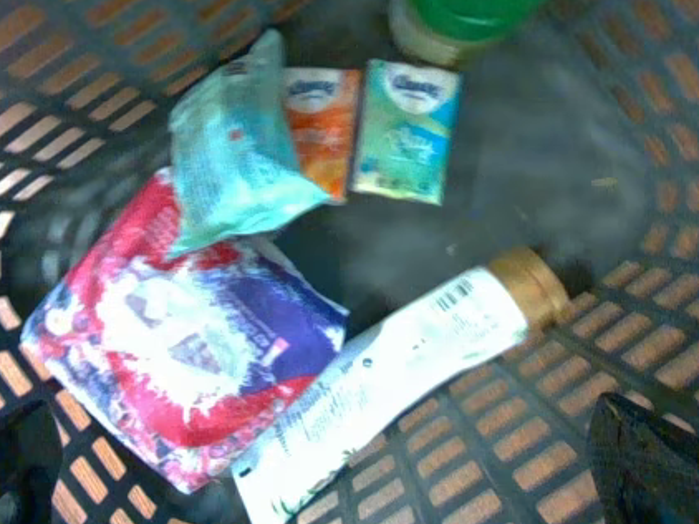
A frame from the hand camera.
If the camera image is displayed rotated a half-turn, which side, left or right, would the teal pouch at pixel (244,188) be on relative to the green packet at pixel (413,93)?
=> right
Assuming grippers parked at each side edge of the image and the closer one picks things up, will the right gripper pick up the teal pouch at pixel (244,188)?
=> no
